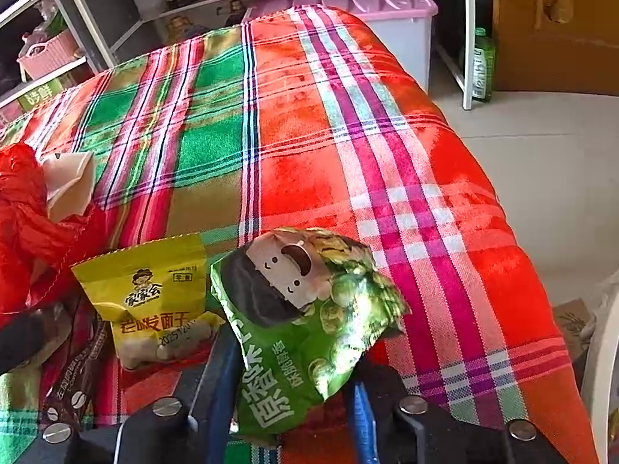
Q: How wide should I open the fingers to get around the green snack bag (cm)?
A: 5
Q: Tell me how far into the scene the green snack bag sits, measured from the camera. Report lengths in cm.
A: 10
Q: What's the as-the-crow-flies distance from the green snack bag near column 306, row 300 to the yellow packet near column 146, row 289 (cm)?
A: 7
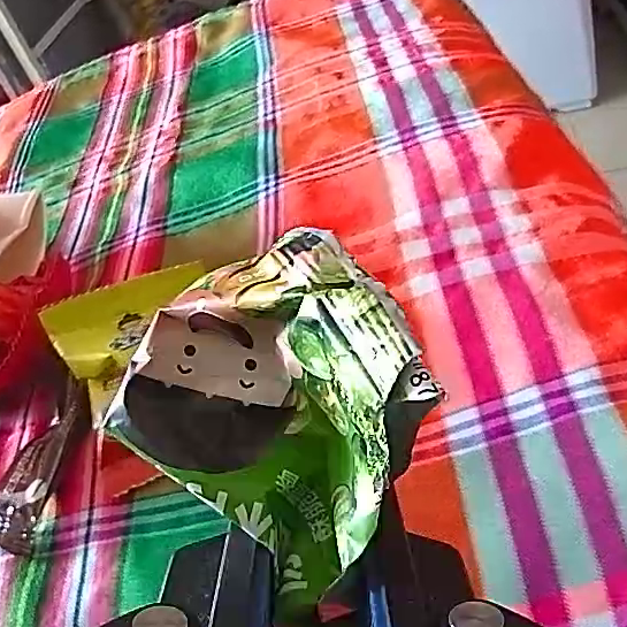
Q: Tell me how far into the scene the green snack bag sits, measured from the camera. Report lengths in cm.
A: 9
